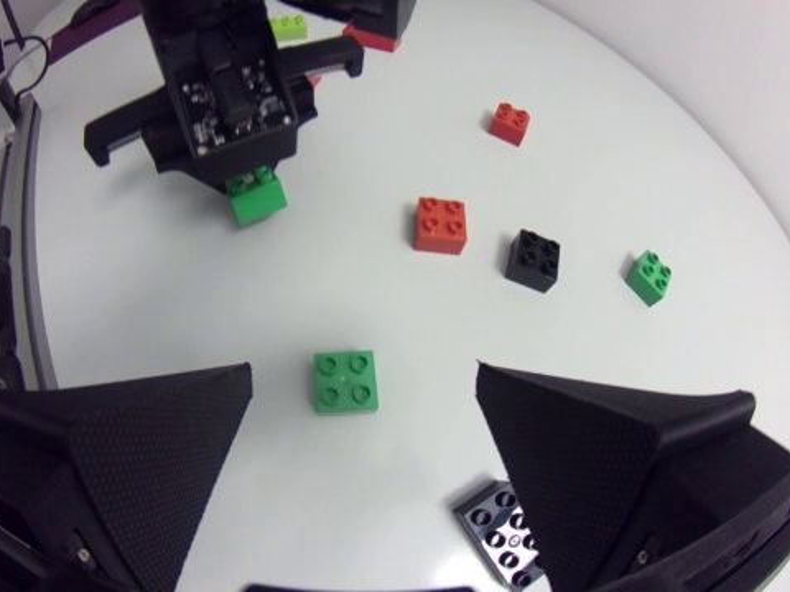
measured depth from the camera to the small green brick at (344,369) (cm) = 19
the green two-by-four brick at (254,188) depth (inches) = 8
